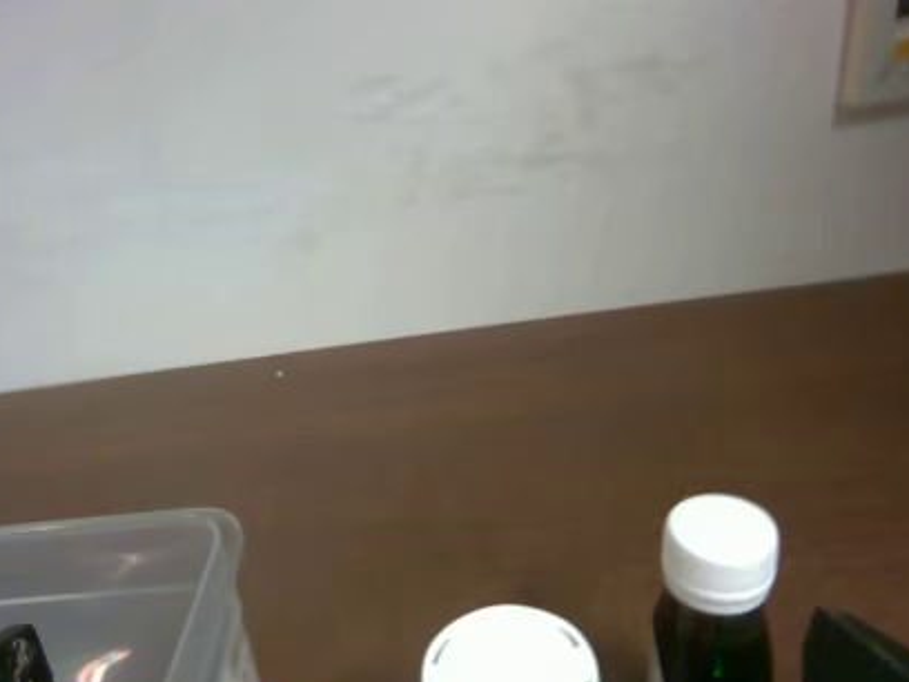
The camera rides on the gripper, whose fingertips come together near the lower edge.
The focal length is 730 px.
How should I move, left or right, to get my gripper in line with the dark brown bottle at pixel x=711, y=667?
I'd say right.
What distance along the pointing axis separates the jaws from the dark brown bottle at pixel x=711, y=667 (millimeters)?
Roughly 84 mm ahead of the tips.
